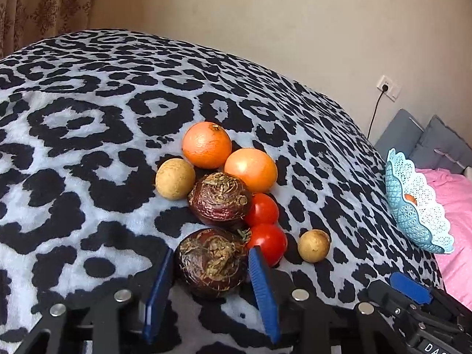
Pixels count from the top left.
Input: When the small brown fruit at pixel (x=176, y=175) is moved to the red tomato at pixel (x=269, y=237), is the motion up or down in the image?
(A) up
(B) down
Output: B
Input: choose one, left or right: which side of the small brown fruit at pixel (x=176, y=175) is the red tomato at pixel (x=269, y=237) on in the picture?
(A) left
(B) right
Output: B
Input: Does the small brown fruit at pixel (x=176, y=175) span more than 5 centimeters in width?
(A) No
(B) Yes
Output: A
